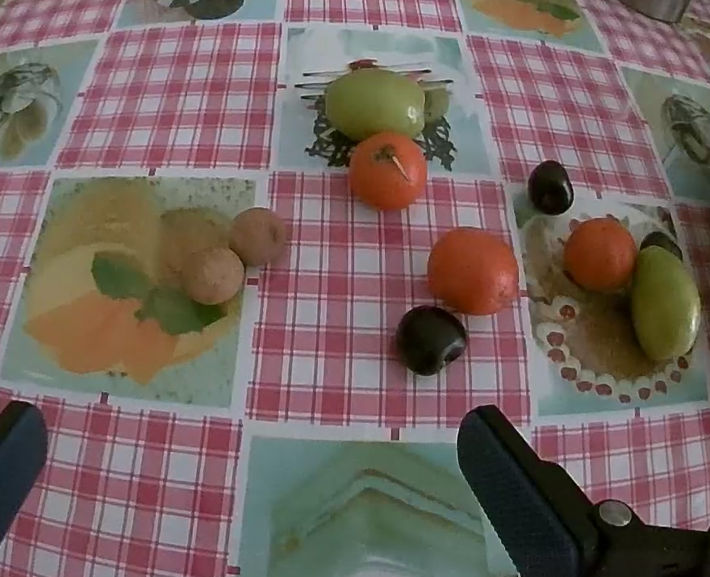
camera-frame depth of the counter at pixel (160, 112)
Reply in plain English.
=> The depth of the counter at pixel (160, 112) is 256 millimeters.
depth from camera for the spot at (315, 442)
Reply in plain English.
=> The spot at (315, 442) has a depth from the camera of 193 millimeters.
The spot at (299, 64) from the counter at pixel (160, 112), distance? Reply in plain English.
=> As the crow flies, the spot at (299, 64) to the counter at pixel (160, 112) is 90 millimeters.
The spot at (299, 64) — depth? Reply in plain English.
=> In this image, the depth of the spot at (299, 64) is roughly 278 millimeters.
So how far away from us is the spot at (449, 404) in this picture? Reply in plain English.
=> Relative to the camera, the spot at (449, 404) sits at a depth of 205 millimeters.
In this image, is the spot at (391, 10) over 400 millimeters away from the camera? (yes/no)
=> no
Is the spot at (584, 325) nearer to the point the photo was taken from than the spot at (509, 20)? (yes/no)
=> yes
